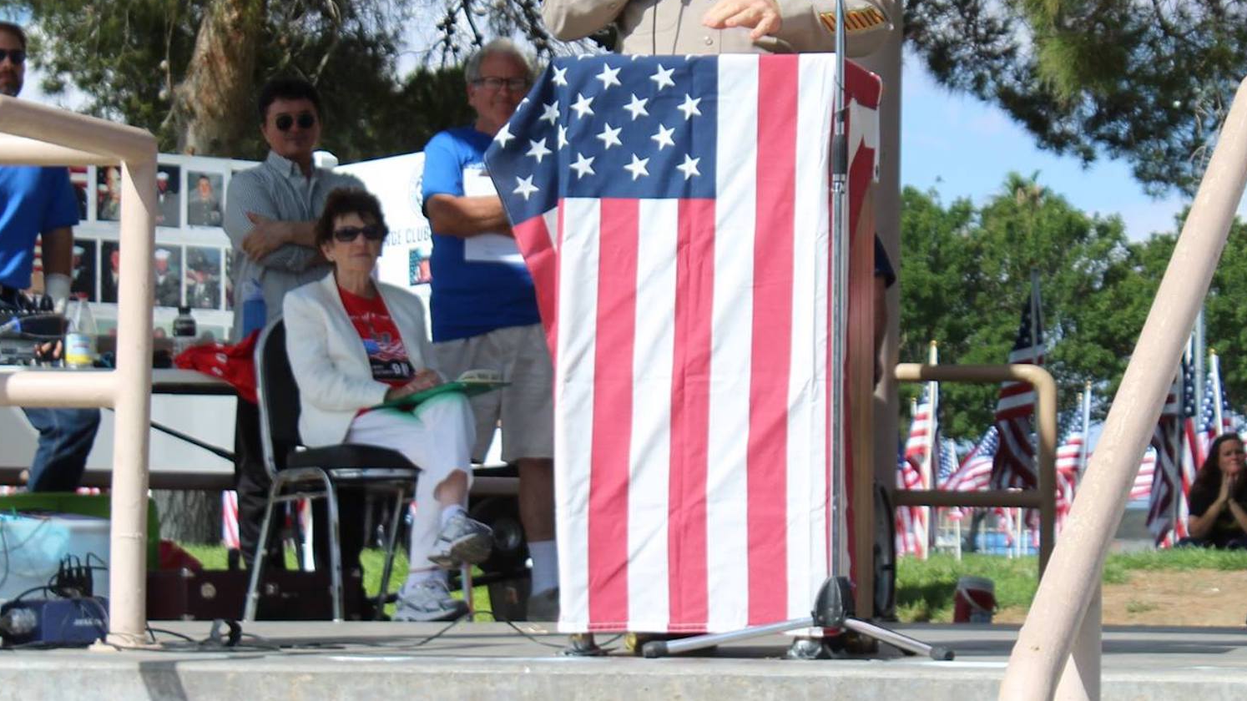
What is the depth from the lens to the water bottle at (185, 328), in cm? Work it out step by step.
Opposite edges: (186, 305), (174, 357)
Real size across the line of sight ~ 23.9 cm
Apparent size = sqrt((186 - 174)**2 + (357 - 305)**2) = 53 px
Focal length ~ 3960 px
Distance from the camera = focal length * real size / apparent size = 3960 * 23.9 / 53 = 1785.7 cm
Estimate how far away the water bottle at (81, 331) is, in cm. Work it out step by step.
Opposite edges: (80, 295), (81, 368)
Real size across the line of sight ~ 17.9 cm
Apparent size = sqrt((81 - 80)**2 + (368 - 295)**2) = 73 px
Distance from the camera = focal length * real size / apparent size = 3960 * 17.9 / 73 = 971.0 cm
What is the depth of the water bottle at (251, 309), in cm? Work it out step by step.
Opposite edges: (253, 278), (246, 337)
Real size across the line of sight ~ 20.1 cm
Apparent size = sqrt((253 - 246)**2 + (337 - 278)**2) = 59 px
Distance from the camera = focal length * real size / apparent size = 3960 * 20.1 / 59 = 1349.1 cm
